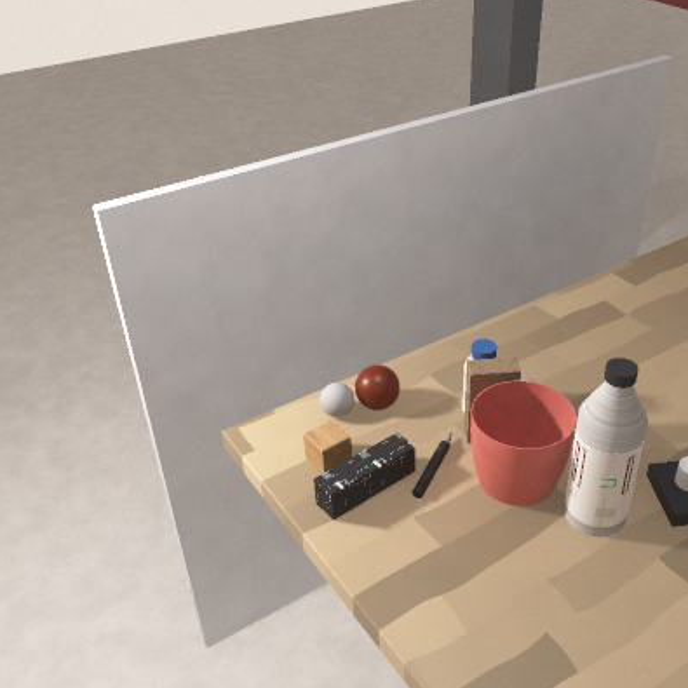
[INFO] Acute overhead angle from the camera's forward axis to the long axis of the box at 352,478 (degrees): 56
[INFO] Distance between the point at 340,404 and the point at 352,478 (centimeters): 14
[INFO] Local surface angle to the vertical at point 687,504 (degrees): 88
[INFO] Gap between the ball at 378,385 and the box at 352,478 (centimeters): 7
